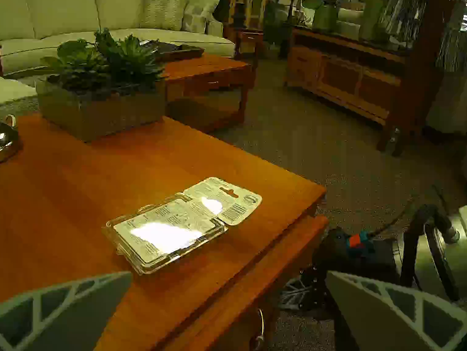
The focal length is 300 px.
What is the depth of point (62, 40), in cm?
215.2
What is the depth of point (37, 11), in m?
2.208
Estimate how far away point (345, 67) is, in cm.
264.9
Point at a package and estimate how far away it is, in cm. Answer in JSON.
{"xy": [159, 233], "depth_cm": 31.5}
